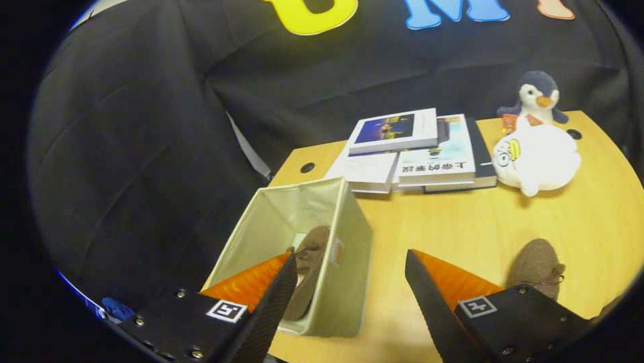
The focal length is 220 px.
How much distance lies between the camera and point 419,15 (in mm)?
429

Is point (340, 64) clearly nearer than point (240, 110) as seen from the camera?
Yes

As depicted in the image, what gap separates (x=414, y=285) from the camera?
0.378ft

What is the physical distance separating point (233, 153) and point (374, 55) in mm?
786

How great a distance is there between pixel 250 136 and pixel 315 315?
0.98m

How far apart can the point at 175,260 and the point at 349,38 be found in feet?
3.76

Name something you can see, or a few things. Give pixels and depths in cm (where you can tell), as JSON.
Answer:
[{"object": "plush penguin", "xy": [536, 97]}, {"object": "storage box", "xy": [301, 252]}, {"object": "white plush toy", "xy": [538, 161], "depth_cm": 25.2}]

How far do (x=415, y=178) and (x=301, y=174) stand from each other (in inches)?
16.49

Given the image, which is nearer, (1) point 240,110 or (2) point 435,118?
(2) point 435,118

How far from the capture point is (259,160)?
3.697 feet

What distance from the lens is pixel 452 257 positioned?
30.4cm

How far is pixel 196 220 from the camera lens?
865mm

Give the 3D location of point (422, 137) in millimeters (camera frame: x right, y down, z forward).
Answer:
(221, -111, 448)

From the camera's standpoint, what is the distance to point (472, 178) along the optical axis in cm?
35.6

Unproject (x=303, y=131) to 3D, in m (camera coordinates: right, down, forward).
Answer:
(-0.081, -0.234, 0.891)

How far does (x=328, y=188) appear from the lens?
14.00 inches

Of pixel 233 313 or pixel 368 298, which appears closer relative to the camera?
pixel 233 313

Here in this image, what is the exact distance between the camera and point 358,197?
522mm
